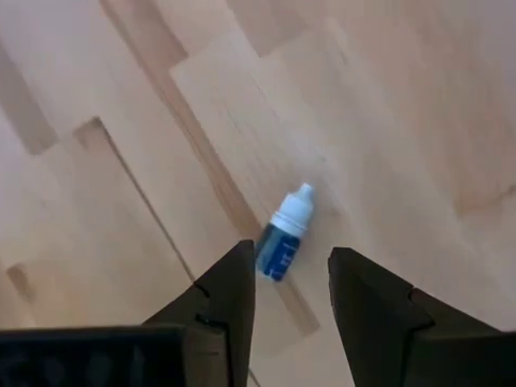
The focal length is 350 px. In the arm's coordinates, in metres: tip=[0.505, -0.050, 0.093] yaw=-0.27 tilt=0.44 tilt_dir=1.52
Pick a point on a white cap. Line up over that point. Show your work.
White cap: at (290, 218)
Spot straight below the gripper: (298, 246)
Offset right in the image ~ -0.003 m
Offset up in the image ~ 0.013 m
Image right, in the arm's axes = (cos(yaw), sin(yaw)) = (cos(-0.27), sin(-0.27)) = (0.964, -0.267)
Image up, in the arm's axes = (-sin(yaw), cos(yaw)) = (0.267, 0.964)
Move = offset right * image right + offset up * image up = -0.003 * (0.964, -0.267) + 0.013 * (0.267, 0.964) = (0.001, 0.013) m
New position = tip + move = (0.505, -0.050) + (0.001, 0.013) = (0.506, -0.037) m
Length of the move = sqrt(0.001**2 + 0.013**2) = 0.013 m
Lined up before moving (within 0.02 m)? 0.013 < 0.02, so yes
